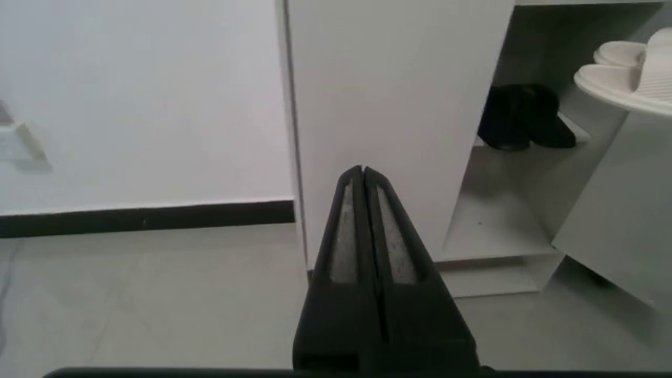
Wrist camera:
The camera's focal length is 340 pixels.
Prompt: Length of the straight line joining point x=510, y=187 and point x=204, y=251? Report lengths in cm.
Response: 72.5 cm.

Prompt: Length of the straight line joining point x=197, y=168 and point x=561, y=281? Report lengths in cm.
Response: 85.0 cm.

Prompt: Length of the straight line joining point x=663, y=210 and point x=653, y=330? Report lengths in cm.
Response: 36.3 cm.

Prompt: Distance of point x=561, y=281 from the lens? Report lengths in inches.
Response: 29.9 in.

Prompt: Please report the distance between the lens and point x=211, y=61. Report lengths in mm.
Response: 630 mm.

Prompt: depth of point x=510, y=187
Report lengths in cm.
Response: 77.0 cm.

